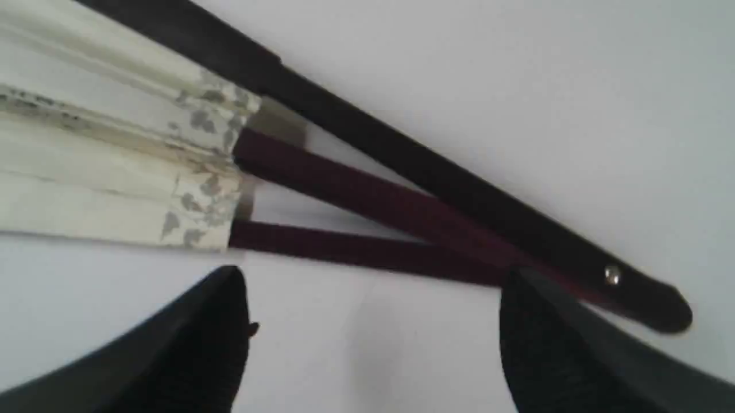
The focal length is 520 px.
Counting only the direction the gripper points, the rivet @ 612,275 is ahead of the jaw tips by 3cm.
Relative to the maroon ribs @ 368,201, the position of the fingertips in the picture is lower.
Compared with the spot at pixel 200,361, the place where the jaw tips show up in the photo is higher.
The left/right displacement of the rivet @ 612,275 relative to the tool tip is 7cm right.
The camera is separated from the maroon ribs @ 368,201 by 15cm.
